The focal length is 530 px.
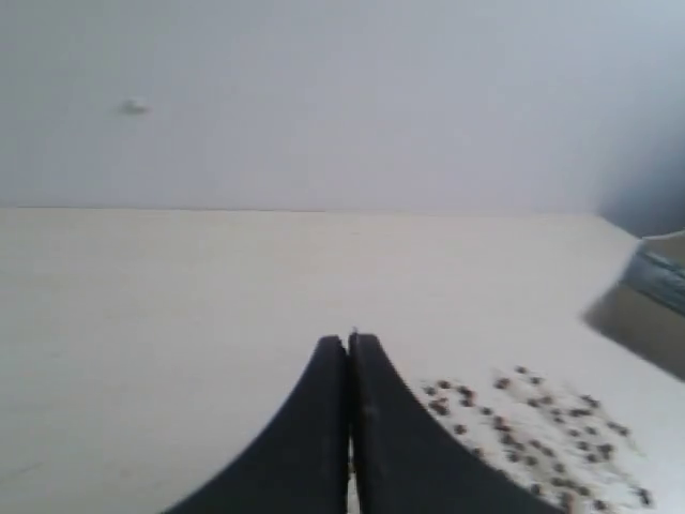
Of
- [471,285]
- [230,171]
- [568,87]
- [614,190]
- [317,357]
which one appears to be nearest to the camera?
[317,357]

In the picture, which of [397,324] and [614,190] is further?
[614,190]

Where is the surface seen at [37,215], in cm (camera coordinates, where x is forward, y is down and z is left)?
(53.3, -1.7, 30.3)

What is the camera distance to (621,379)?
556 mm

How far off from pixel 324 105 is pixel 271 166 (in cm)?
9.3

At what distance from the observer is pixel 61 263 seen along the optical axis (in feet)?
1.574

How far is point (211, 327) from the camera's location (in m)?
0.460

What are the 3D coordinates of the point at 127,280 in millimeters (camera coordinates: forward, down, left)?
(485, 43, 195)

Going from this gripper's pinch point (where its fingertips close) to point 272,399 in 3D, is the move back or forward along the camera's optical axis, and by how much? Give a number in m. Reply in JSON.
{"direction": "forward", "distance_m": 0.289}

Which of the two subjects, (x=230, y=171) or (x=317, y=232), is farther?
(x=317, y=232)

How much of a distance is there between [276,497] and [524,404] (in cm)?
47.2

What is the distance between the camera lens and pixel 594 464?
438 mm

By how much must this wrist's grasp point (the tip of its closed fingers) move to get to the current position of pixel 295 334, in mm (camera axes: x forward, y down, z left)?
(361, 61, 42)

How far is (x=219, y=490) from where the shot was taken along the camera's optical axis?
0.064m

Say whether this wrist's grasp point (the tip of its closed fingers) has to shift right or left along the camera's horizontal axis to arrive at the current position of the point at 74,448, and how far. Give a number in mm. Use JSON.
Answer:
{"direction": "left", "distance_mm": 168}

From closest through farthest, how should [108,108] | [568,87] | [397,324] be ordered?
1. [108,108]
2. [397,324]
3. [568,87]

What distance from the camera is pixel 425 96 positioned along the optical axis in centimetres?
63.9

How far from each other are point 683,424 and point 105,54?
635 mm

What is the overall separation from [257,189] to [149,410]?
1.005 feet

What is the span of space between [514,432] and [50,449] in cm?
34.7

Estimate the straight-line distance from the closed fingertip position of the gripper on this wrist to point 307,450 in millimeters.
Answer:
47

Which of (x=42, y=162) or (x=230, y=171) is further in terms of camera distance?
(x=230, y=171)

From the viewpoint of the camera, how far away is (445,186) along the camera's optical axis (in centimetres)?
74.9

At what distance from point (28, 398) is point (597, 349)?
1.812 ft

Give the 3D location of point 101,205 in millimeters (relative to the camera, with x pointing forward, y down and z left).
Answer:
(561, -30, 253)

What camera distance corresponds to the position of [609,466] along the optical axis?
0.441m

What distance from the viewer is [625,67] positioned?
0.734m
